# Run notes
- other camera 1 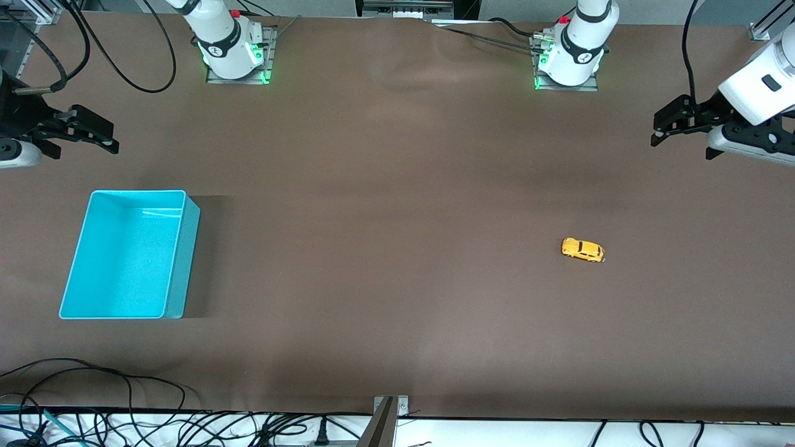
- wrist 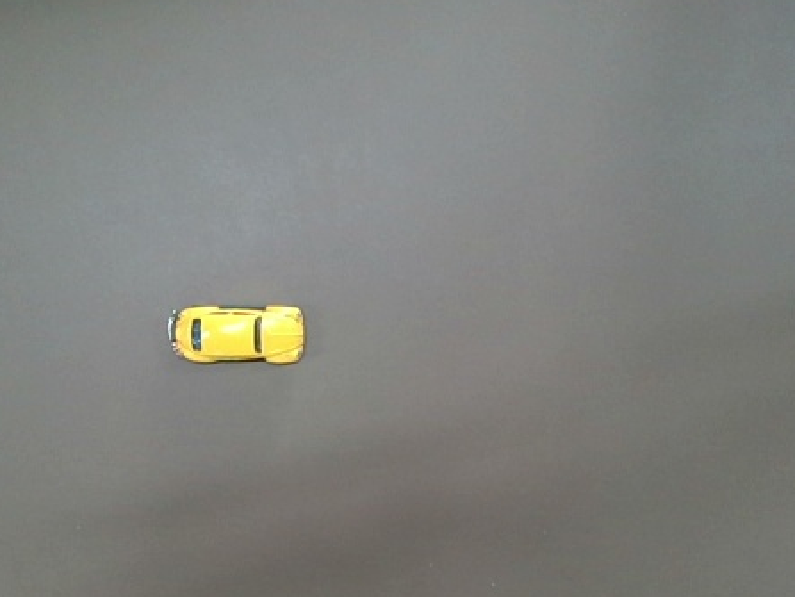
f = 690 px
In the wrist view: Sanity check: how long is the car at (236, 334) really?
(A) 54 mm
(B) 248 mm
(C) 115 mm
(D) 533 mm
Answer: (C)
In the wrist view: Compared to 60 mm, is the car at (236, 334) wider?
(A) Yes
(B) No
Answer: (B)
